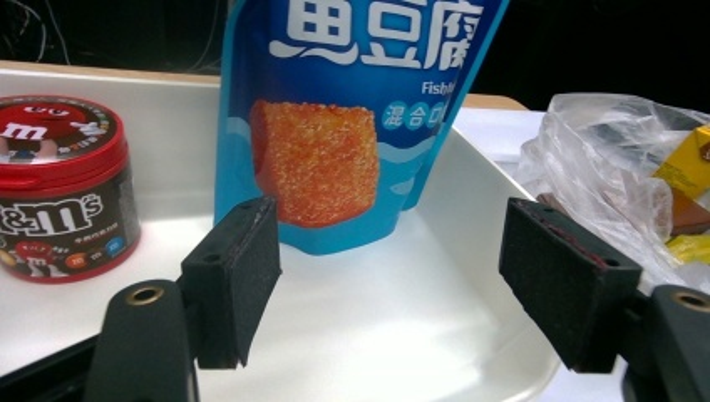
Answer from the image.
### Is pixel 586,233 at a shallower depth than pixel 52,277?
yep

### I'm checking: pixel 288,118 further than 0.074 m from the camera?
yep

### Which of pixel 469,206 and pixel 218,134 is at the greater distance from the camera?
pixel 469,206

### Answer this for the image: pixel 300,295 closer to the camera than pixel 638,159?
yep

